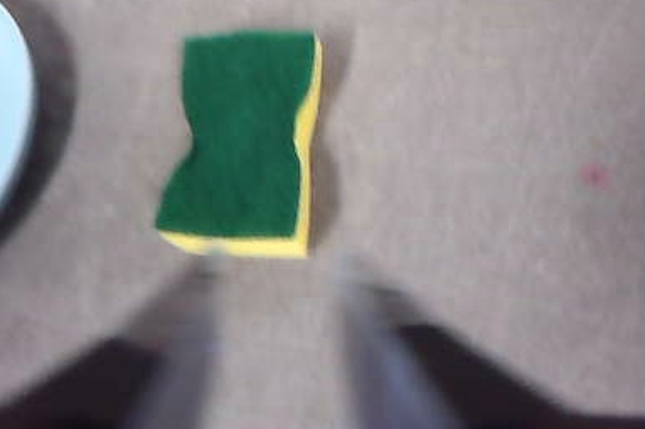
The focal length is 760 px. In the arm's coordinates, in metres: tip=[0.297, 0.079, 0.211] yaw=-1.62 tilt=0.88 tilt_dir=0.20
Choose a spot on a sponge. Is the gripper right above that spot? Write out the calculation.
Sponge: pixel (238, 194)
Where the gripper would land: (413, 408)
Error right in the picture ≈ -0.065 m
Error up in the picture ≈ 0.085 m
Picture right, in the arm's axes = (cos(yaw), sin(yaw)) = (cos(-1.62), sin(-1.62)) = (-0.049, -0.999)
Picture up, in the arm's axes = (-sin(yaw), cos(yaw)) = (0.999, -0.049)
Move = error right × picture right + error up × picture up = -0.065 × (-0.049, -0.999) + 0.085 × (0.999, -0.049) = (0.088, 0.061) m
New position = tip + move = (0.297, 0.079) + (0.088, 0.061) = (0.385, 0.140) m
Distance to move = √(0.088² + 0.061²) = 0.107 m
Lined up (within 0.02 m)? 0.107 ≥ 0.02, so no
